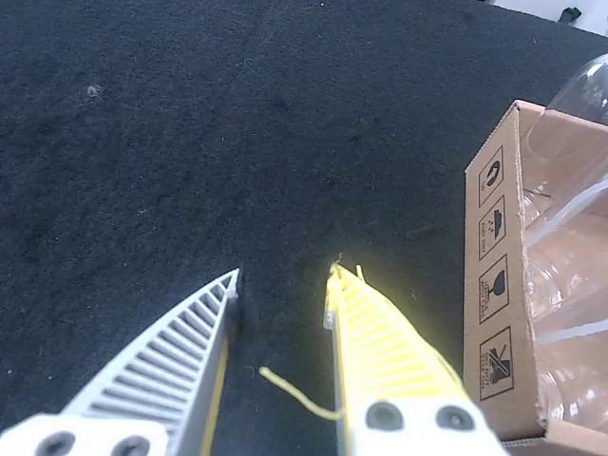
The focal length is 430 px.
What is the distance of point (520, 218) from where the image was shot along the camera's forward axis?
0.502 ft

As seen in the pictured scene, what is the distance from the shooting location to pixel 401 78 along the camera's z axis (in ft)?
0.877

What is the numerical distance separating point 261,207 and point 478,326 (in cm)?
10.4

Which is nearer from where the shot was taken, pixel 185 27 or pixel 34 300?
pixel 34 300

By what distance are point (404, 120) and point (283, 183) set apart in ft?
0.279

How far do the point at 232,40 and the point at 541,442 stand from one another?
0.267 m

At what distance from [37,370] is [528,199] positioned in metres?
0.220

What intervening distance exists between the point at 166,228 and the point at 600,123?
20.3 centimetres

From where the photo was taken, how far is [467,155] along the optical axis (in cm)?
22.9

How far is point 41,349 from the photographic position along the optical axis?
0.156 m

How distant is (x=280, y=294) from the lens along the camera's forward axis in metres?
0.175

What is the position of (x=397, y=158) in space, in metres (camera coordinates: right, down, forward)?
(0.050, -0.037, 0.225)

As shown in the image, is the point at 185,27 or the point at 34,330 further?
the point at 185,27

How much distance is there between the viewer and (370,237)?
19.4 cm

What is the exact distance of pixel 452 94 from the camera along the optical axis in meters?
0.260

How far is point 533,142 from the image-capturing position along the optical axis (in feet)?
0.614

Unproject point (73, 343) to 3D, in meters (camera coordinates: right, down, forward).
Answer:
(-0.084, 0.042, 0.158)

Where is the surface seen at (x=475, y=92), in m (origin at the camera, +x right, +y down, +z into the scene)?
(0.106, -0.083, 0.263)

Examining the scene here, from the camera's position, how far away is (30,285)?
170 millimetres

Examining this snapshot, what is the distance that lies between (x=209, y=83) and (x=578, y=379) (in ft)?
0.759
